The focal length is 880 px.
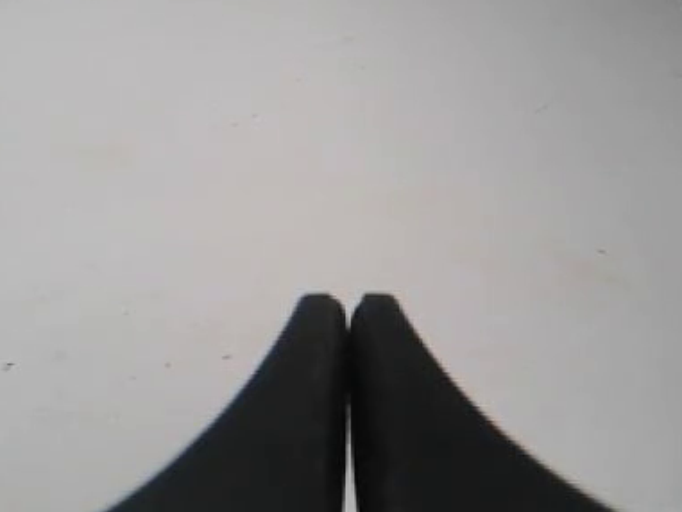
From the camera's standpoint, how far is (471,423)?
0.279ft

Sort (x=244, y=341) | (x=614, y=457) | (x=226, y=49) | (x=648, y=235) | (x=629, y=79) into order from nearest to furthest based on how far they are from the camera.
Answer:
1. (x=614, y=457)
2. (x=244, y=341)
3. (x=648, y=235)
4. (x=629, y=79)
5. (x=226, y=49)

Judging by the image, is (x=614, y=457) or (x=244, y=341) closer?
(x=614, y=457)

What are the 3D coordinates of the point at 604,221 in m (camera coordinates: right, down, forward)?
(0.124, -0.017, 0.417)

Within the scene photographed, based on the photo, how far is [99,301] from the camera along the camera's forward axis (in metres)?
0.385

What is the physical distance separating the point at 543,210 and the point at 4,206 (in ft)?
0.873

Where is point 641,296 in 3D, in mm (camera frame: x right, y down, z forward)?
(126, 16, 377)

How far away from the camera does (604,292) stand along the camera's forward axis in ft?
1.245

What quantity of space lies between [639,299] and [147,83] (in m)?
0.320

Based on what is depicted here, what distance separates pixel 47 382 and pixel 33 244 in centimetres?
9.2

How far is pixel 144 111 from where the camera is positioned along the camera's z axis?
511 millimetres

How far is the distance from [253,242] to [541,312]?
0.440 feet

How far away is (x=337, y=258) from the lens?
0.402 meters

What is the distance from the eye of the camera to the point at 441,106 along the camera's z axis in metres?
0.503

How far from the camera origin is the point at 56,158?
0.475 meters

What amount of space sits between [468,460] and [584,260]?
334 millimetres

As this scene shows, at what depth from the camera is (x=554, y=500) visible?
7.0 cm

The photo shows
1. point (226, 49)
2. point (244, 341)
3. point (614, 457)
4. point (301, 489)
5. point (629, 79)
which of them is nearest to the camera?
point (301, 489)

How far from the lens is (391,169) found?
17.94 inches

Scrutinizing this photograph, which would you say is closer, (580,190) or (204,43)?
(580,190)

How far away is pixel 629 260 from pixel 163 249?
0.211 m

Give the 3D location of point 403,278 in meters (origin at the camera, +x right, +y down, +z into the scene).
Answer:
(0.028, 0.010, 0.391)

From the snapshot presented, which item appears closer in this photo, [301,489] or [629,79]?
[301,489]
